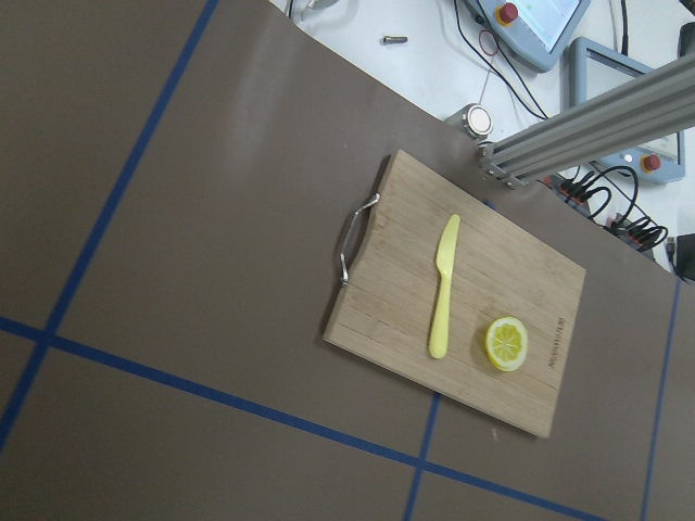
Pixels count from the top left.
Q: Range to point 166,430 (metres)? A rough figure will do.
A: I'd estimate 0.46 metres.
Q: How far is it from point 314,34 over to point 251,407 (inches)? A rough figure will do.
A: The distance is about 20 inches.
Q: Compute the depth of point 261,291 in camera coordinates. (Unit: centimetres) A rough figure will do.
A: Somewhere near 52 centimetres.
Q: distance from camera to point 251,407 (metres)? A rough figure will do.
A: Maybe 0.50 metres.
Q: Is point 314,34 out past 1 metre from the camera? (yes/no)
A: no
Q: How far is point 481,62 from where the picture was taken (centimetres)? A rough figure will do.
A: Maybe 83 centimetres.
